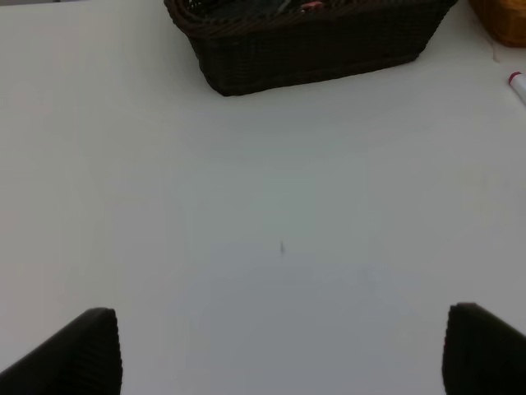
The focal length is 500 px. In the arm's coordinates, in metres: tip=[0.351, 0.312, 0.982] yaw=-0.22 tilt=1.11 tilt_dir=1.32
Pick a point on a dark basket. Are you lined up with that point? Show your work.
Dark basket: pixel (312, 41)
Where the gripper would land if lowered vertically: below the picture
Error right in the picture ≈ 0.049 m
Error up in the picture ≈ 0.361 m
Picture right, in the arm's axes = (cos(yaw), sin(yaw)) = (cos(-0.22), sin(-0.22)) = (0.976, -0.218)
Picture up, in the arm's axes = (-sin(yaw), cos(yaw)) = (0.218, 0.976)
Move = error right × picture right + error up × picture up = 0.049 × (0.976, -0.218) + 0.361 × (0.218, 0.976) = (0.127, 0.342) m
Goal = tip + move = (0.351, 0.312) + (0.127, 0.342) = (0.478, 0.654) m
Distance to move = √(0.127² + 0.342²) = 0.365 m
Lined up (within 0.02 m)? 0.365 ≥ 0.02, so no
